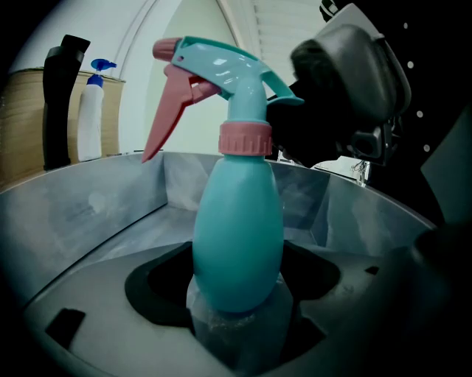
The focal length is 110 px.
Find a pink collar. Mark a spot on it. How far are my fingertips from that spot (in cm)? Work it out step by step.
Where the fingertips would meet: pixel (244, 238), depth ~ 11.0 cm
Pink collar: pixel (245, 138), depth ~ 5.7 cm
Ahead = object depth - fingertip depth = 5.7 - 11.0 = -5.3 cm
Right of the fingertips ~ -0.3 cm
Down from the fingertips ~ -8.0 cm
Total distance = sqrt(ahead**2 + right**2 + down**2) = sqrt((-5.3)**2 + (-0.3)**2 + (-8.0)**2) = 9.6 cm
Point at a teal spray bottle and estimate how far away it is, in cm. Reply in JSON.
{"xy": [238, 236], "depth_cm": 5.6}
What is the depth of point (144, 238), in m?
0.14
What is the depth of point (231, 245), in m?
0.06
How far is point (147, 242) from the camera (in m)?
0.14
